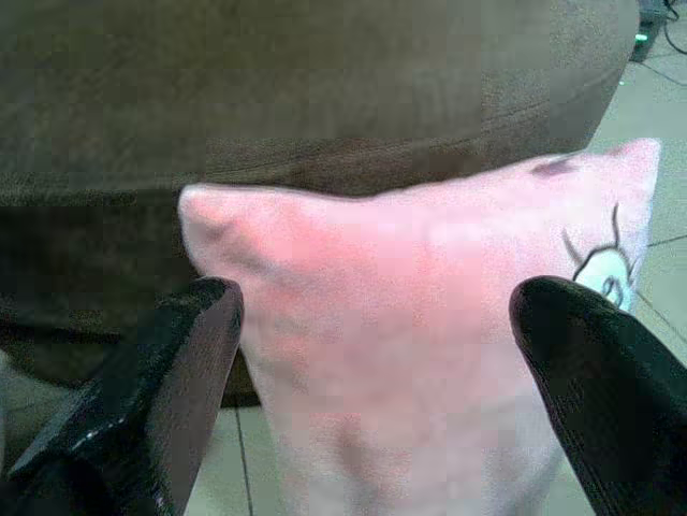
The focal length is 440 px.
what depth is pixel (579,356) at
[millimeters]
77mm
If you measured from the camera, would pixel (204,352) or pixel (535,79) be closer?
Pixel (204,352)
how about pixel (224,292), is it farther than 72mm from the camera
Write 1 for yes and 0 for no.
1
